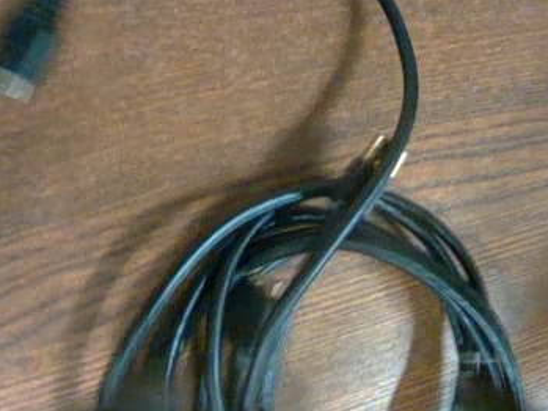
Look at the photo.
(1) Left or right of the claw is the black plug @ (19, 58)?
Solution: left
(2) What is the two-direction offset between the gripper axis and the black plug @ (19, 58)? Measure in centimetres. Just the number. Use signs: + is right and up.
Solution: [-10.7, 4.1]
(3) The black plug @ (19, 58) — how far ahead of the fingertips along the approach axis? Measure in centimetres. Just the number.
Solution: 11.1
